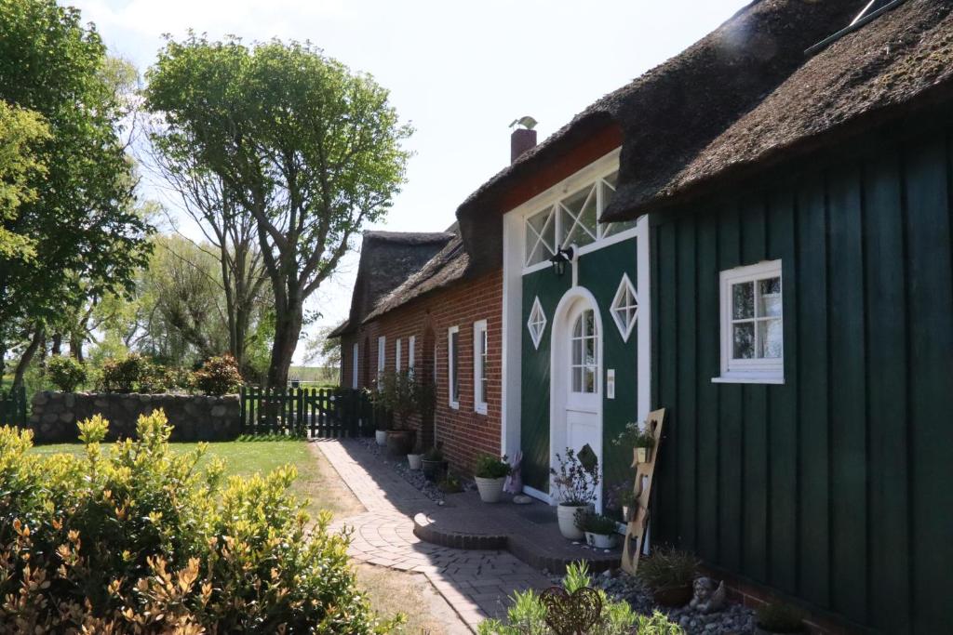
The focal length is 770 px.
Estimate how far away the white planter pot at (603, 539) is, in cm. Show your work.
Edge pixels: (585, 539), (617, 543)
Physical size ~ 27.8 cm
Size in pixels = sqrt((617 - 585)**2 + (543 - 539)**2) = 32 px
Distance = focal length * physical size / size in pixels = 770 * 27.8 / 32 = 668.9 cm
